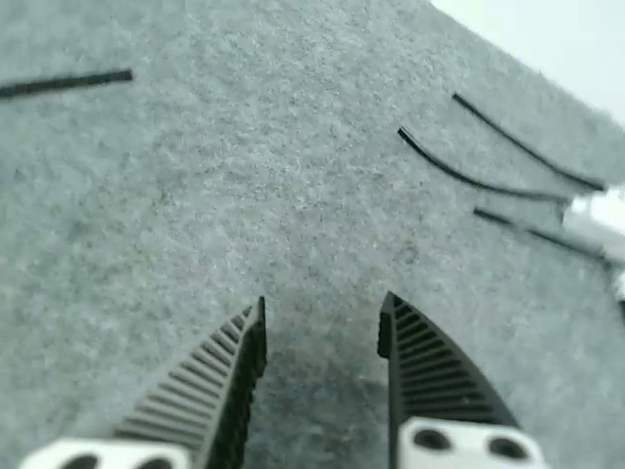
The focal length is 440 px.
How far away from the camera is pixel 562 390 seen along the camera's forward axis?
0.23 meters

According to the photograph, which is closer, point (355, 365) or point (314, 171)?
point (355, 365)

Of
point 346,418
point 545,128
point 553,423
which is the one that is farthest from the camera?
point 545,128

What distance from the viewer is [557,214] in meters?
0.31

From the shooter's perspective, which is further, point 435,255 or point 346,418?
point 435,255

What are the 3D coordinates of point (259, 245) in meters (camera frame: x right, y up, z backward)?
(-0.024, -0.004, -0.207)

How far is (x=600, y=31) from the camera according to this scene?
0.38 metres

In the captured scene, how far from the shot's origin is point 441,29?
376 millimetres

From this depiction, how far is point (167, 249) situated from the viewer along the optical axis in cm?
18.9

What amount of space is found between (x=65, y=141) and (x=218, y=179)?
0.221ft

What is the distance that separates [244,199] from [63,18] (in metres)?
0.13

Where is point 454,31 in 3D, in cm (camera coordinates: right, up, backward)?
(12.5, 17.7, -38.3)

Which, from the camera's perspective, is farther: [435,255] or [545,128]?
[545,128]

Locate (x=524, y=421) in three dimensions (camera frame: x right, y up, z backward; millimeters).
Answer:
(104, -90, -214)

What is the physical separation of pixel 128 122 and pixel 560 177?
0.997 ft

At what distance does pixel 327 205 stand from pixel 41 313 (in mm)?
137

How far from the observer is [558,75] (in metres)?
0.41

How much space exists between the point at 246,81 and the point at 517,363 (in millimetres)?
214

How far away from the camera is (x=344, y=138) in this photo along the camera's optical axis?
26.4cm

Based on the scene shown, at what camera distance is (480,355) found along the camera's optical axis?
0.736ft

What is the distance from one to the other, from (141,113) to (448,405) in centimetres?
19.4

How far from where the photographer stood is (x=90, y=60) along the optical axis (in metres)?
0.22

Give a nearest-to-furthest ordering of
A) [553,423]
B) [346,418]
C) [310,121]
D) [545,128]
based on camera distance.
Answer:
[346,418] < [553,423] < [310,121] < [545,128]
